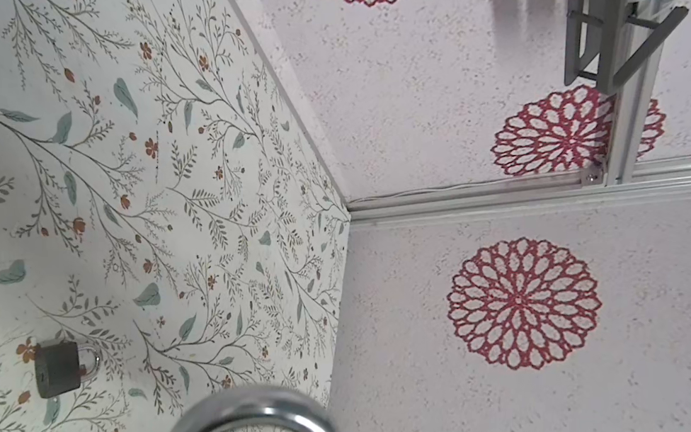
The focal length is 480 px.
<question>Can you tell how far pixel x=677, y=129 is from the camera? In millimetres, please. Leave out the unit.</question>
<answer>753</answer>
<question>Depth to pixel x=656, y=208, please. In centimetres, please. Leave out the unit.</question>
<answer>80.1</answer>
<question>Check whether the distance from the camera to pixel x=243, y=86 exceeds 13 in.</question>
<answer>Yes.</answer>
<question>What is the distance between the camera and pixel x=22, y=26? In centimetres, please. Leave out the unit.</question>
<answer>30.9</answer>
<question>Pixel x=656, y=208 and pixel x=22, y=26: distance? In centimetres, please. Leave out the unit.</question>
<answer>83.2</answer>
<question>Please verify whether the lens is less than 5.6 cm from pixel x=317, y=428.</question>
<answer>No.</answer>
